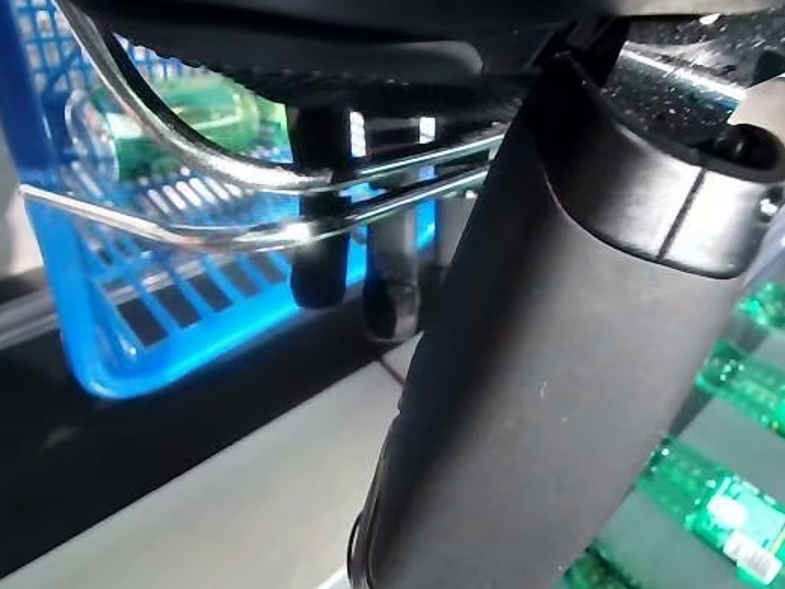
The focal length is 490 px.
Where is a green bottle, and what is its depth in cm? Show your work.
Position in the image: (782, 556)
Edges: (737, 570), (781, 507)
Size in the image = √((781 − 737)² + (570 − 507)²) = 77 px
Real size ≈ 5.7 cm
Depth = focal length × real size ÷ size in the image = 490 × 5.7 ÷ 77 = 36.3 cm
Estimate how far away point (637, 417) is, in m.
0.071
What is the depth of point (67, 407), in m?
0.517
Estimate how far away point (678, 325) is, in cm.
6.5
